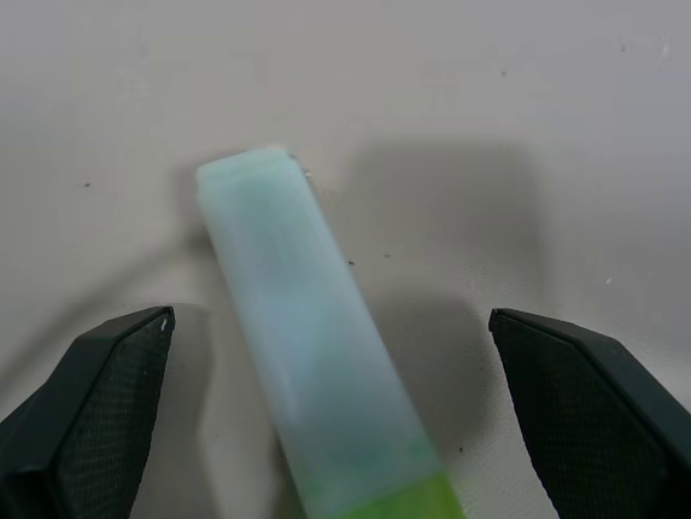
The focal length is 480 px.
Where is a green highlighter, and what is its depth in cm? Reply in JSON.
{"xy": [384, 512], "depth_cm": 7.7}
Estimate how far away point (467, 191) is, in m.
0.12
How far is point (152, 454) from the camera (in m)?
0.09
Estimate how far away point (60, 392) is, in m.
0.07
